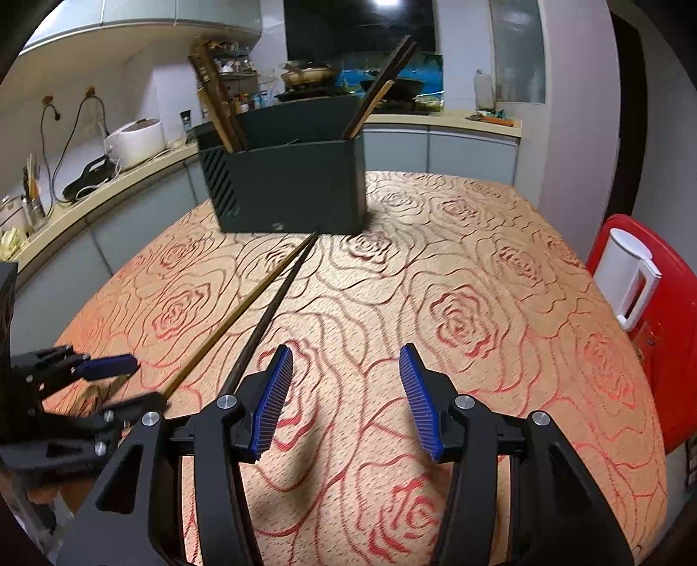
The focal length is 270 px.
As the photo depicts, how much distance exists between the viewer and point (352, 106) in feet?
0.830

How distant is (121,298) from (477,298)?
0.404 meters

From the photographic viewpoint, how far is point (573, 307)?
0.191 m

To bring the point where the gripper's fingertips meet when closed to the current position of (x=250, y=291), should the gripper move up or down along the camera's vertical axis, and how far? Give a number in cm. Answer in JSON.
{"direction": "up", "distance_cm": 3.1}

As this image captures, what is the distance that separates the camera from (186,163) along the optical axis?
2.503ft

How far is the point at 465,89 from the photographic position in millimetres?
1117

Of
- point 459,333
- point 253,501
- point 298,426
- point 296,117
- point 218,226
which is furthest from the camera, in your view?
point 218,226

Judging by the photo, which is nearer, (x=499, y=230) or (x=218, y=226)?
(x=499, y=230)

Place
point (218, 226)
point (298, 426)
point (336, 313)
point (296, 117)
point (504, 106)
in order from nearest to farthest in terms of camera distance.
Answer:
point (298, 426), point (336, 313), point (296, 117), point (218, 226), point (504, 106)

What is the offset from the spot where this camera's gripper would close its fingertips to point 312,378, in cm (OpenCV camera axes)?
(-2.3, 2.5, 3.9)

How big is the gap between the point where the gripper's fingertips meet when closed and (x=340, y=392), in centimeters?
4.3

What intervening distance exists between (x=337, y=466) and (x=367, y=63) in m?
1.749

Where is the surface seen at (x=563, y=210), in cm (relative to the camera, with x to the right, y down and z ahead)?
(75.2, -26.0, 67.1)

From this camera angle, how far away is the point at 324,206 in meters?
0.300

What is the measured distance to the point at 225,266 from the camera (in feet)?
0.939

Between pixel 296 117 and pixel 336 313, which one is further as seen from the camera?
pixel 296 117

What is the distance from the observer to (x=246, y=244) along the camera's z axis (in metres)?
0.323

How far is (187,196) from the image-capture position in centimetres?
81.4

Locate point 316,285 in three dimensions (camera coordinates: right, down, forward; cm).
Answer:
(-2.7, 0.0, 24.5)

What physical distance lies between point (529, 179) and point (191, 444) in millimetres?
1091

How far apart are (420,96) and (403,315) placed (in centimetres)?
155.6

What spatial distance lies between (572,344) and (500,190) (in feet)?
1.260

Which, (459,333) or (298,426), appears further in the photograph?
(459,333)

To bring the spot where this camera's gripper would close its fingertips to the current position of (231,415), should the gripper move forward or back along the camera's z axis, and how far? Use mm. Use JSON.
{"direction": "back", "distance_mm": 59}

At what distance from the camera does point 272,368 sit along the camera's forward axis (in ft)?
0.331

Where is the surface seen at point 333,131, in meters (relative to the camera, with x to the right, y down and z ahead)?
(-0.015, -0.180, 0.276)

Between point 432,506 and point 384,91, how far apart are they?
31.6 centimetres
